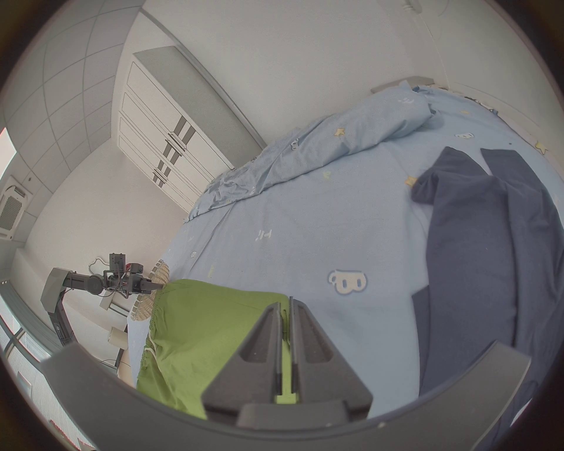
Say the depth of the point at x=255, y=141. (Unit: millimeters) Roughly 1498 millimeters.
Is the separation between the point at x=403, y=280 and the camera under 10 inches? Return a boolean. True
